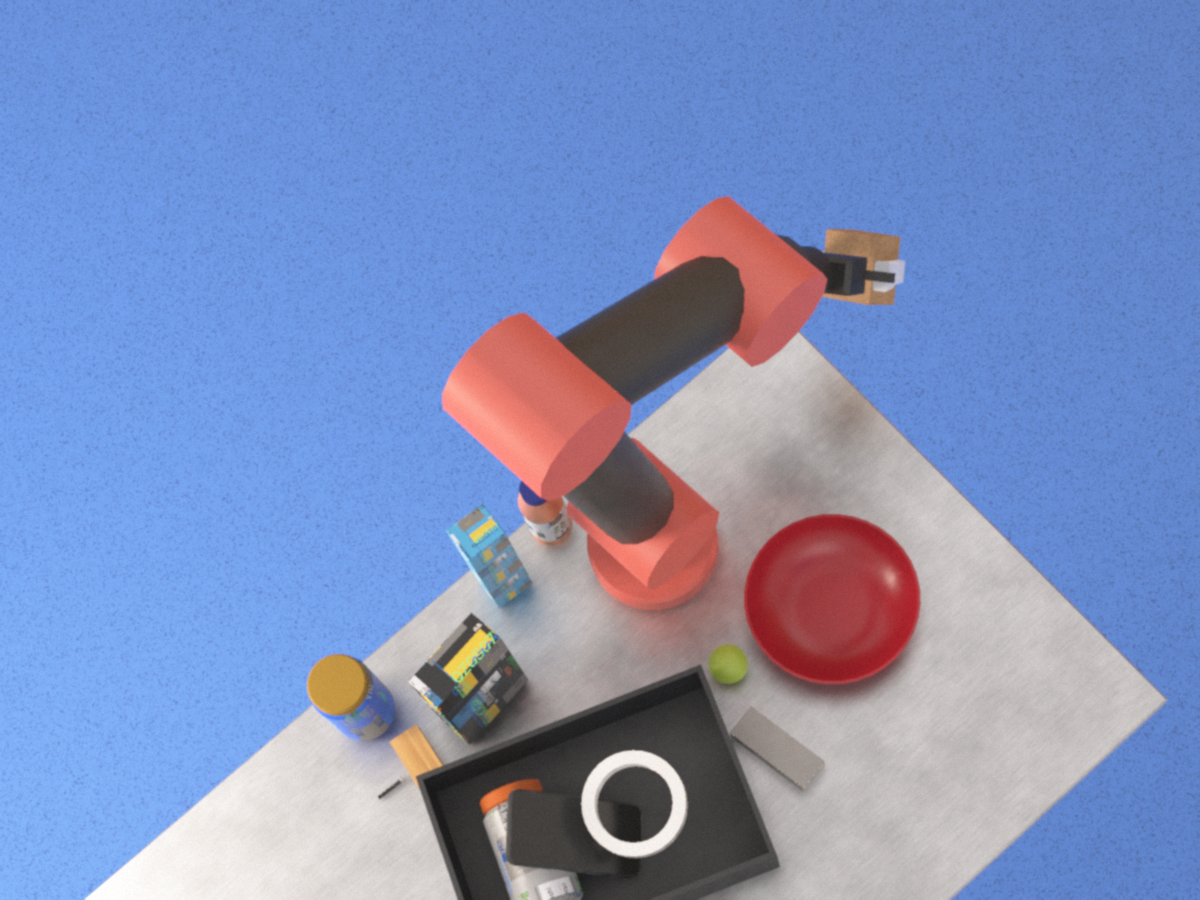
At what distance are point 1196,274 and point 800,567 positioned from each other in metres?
1.14

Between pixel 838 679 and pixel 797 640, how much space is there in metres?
0.07

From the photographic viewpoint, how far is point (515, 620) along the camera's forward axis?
7.338 feet

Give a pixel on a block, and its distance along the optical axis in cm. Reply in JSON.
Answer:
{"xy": [415, 752], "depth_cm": 218.0}

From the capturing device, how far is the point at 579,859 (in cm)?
209.6

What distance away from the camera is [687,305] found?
178.6 cm

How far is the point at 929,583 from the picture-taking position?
2199 mm

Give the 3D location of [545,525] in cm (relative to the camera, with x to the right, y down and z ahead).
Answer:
(-5.5, 7.6, 219.1)

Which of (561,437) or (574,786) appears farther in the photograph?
(574,786)

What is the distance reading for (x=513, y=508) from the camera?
10.112 feet

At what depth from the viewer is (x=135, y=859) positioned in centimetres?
220.2

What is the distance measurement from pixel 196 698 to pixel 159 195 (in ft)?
2.59

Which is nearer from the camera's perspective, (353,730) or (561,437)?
(561,437)

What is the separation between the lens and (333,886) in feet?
7.12

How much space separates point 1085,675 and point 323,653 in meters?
1.25

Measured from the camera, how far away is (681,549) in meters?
2.10

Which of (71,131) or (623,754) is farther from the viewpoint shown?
(71,131)

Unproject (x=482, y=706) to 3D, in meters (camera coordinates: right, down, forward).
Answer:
(-0.116, 0.254, 2.146)
